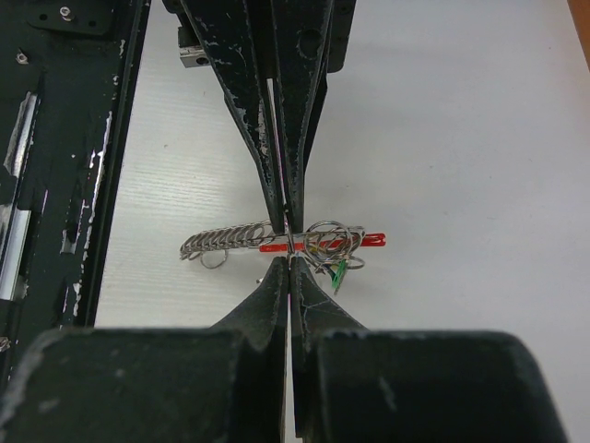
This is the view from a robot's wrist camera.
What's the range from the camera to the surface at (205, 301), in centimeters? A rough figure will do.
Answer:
28 centimeters
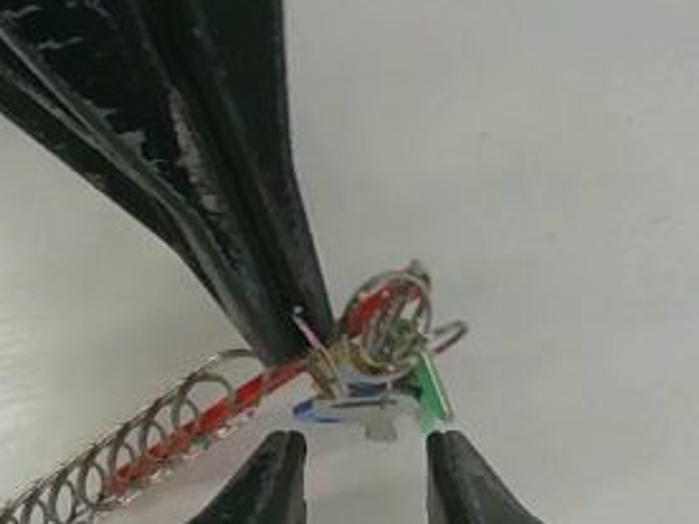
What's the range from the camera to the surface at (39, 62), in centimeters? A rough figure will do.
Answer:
13 centimeters
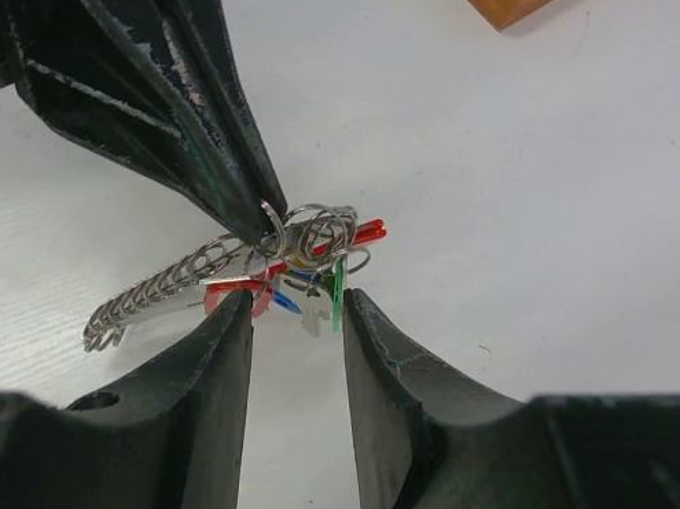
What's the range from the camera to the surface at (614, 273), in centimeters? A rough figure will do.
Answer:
38 centimeters
